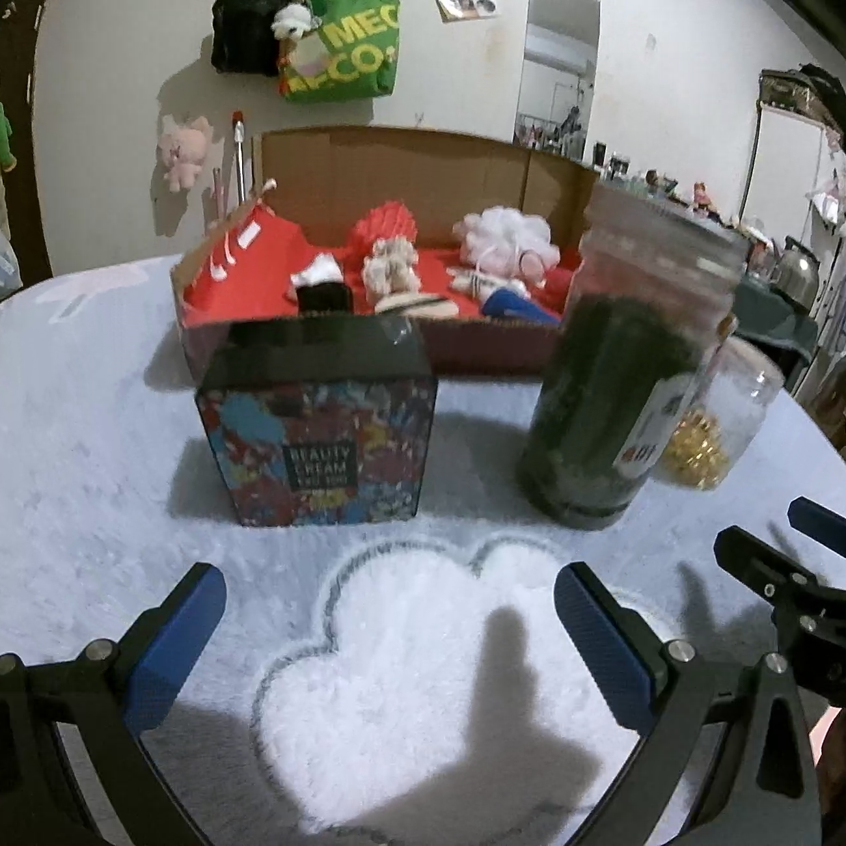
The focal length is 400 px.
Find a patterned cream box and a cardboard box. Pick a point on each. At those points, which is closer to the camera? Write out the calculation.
Patterned cream box: pixel (317, 441), depth ≈ 11.7 cm
Cardboard box: pixel (426, 155), depth ≈ 32.5 cm
Compare the depths: 11.7 < 32.5
Closer to the camera: patterned cream box
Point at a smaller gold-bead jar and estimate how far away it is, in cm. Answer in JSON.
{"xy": [712, 416], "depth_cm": 15.2}
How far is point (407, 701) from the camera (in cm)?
10.1
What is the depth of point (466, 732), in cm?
9.4
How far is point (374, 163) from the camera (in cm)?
32.7
